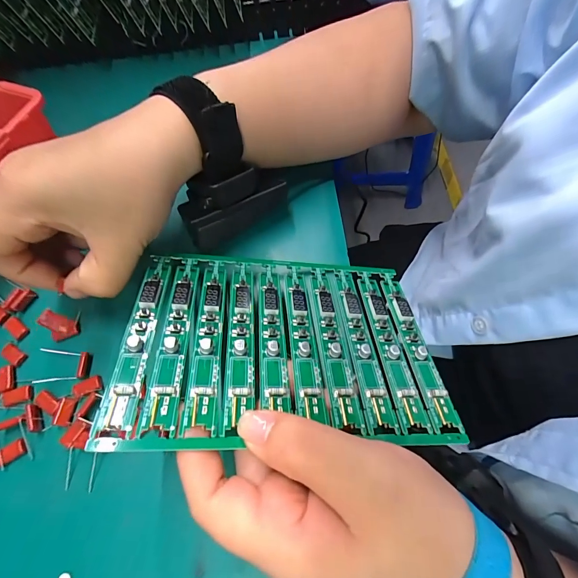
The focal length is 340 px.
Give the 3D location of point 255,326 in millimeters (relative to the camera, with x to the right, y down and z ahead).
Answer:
(-18, 21, 188)

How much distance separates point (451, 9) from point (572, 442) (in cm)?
24.9

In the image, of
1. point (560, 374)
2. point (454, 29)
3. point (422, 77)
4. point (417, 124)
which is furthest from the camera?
point (417, 124)

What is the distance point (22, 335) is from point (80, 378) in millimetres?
55

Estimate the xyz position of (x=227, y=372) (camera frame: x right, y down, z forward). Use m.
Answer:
(-0.030, 0.041, 0.166)

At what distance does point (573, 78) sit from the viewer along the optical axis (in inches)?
6.43

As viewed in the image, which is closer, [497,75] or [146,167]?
[146,167]

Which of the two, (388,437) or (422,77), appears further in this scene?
(422,77)

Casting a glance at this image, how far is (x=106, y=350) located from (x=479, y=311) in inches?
9.61

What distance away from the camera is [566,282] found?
0.558 feet

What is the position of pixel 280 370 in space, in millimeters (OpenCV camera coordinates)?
(-4, 41, 172)

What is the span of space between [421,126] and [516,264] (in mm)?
163

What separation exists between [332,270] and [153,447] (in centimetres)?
14.9

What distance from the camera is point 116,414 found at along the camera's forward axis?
0.144 meters

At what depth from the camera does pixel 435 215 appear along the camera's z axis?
1.170 metres

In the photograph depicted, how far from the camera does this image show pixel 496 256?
0.192m

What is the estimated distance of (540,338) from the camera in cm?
18.7

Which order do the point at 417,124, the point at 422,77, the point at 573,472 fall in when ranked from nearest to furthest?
the point at 573,472 → the point at 422,77 → the point at 417,124

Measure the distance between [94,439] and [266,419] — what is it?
6.7 centimetres

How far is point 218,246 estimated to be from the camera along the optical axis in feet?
0.794

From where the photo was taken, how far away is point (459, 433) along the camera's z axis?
0.164 meters

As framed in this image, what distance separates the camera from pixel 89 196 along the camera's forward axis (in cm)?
16.4
